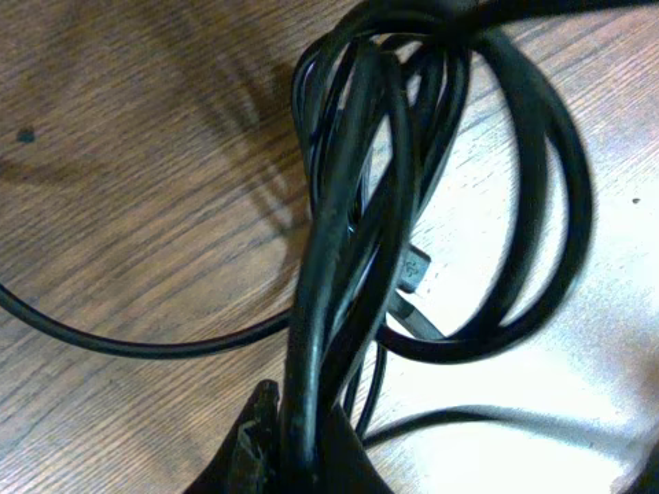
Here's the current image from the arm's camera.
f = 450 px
Seen from the camera, point (51, 434) lies at a depth of 125 mm.
Out of point (137, 122) and point (494, 153), the one further from the camera is point (494, 153).
Point (367, 442) lies at roughly 190 mm from the camera.
Seen from the camera, of point (560, 401) and point (258, 225) the further one is point (560, 401).
Point (367, 442) lies at a distance from point (206, 180) of about 130 mm.
The camera sees point (206, 180) at a depth of 131 mm.
